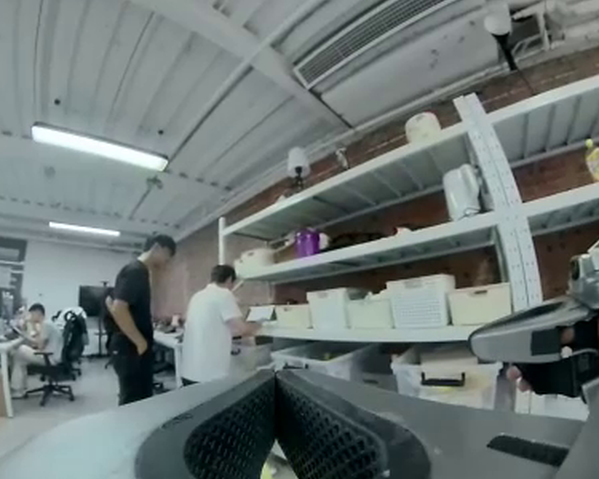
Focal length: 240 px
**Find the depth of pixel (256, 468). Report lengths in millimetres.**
Depth: 75 mm.

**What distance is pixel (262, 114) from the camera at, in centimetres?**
About 217.8 cm from the camera.

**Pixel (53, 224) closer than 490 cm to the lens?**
Yes.

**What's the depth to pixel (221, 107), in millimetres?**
Approximately 2014 mm.

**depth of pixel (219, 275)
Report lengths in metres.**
That's 1.675 m.

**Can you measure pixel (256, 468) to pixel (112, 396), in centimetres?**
roughly 377.8 cm

